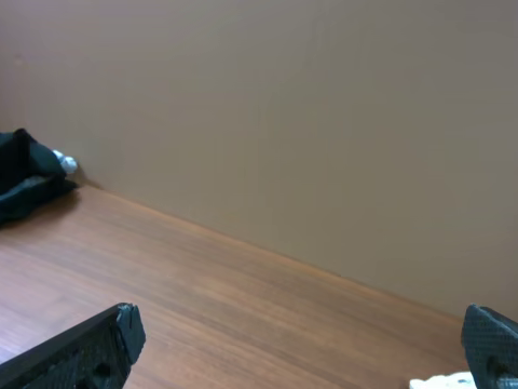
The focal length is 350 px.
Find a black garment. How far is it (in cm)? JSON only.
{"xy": [12, 173], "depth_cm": 59.3}
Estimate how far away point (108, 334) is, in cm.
7.9
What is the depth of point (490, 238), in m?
0.533
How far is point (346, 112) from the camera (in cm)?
54.2
